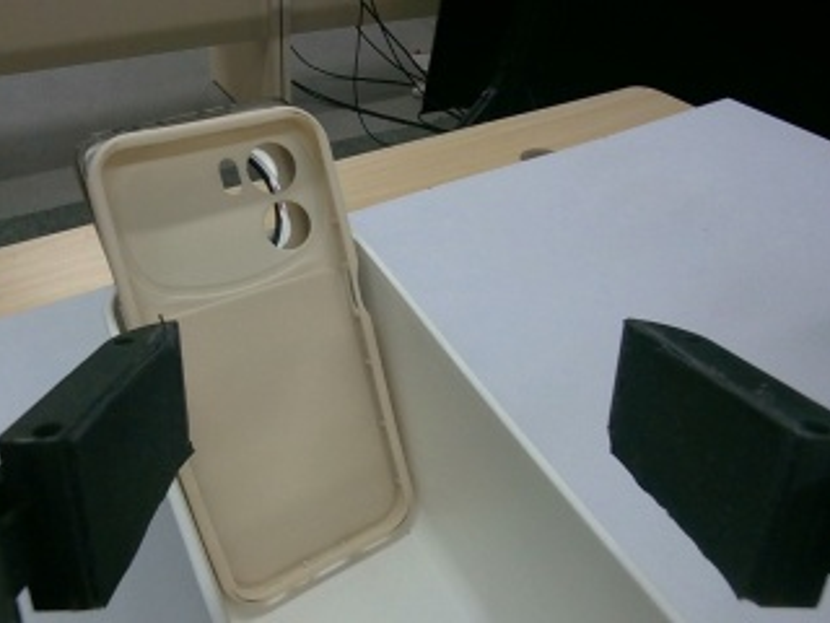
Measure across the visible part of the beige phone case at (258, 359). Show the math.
Actual size ~ 17.3 cm
Endpoints: (195, 121), (316, 578)
Apparent size = sqrt((316 - 195)**2 + (578 - 121)**2) = 473 px
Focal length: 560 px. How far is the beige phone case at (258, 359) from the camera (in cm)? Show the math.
Depth = focal length * actual size / apparent size = 560 * 17.3 / 473 = 20.5 cm
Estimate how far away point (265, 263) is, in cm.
20.4
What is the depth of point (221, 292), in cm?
19.8
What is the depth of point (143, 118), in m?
1.92
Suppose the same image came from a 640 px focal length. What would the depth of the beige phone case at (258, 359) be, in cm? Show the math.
Depth = focal length * actual size / apparent size = 640 * 17.3 / 473 = 23.4 cm
